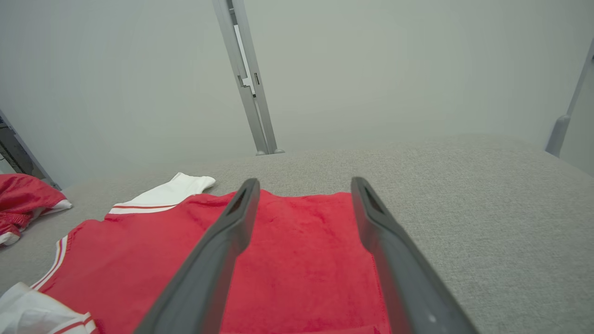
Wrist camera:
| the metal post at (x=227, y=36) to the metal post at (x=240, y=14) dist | 71 mm. |
